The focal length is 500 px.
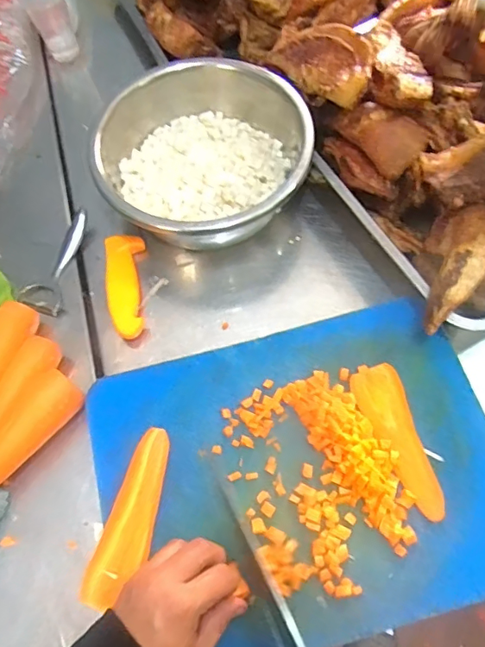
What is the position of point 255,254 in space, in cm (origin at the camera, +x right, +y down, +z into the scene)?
(1.8, -9.2, 65.9)

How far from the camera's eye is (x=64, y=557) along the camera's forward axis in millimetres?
498

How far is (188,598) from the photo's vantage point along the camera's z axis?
0.373 meters

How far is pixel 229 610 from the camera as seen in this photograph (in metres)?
0.423

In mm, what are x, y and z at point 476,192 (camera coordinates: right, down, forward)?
(232, -129, 490)

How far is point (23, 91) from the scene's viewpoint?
2.408 feet

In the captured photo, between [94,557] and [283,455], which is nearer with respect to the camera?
[94,557]

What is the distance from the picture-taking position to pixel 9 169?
69.9cm

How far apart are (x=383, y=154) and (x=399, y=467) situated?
336 mm

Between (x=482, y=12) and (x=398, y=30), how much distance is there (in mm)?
148

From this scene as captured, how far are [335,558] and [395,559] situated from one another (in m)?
0.056

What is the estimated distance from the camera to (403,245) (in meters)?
0.575

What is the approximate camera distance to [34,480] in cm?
51.8

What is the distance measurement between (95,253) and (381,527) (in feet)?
1.512

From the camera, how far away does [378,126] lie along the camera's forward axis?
554 mm

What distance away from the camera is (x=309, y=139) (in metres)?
0.557

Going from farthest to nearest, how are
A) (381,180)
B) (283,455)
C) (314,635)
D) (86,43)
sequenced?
1. (86,43)
2. (381,180)
3. (283,455)
4. (314,635)

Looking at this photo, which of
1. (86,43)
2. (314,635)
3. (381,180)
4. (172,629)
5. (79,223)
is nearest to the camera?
(172,629)

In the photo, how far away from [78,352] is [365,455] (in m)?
0.338

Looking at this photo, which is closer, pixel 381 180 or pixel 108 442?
pixel 108 442

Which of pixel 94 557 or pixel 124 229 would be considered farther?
pixel 124 229

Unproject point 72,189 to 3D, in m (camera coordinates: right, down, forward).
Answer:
(-0.230, -0.181, 0.670)

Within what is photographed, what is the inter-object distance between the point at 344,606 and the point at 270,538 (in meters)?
0.086
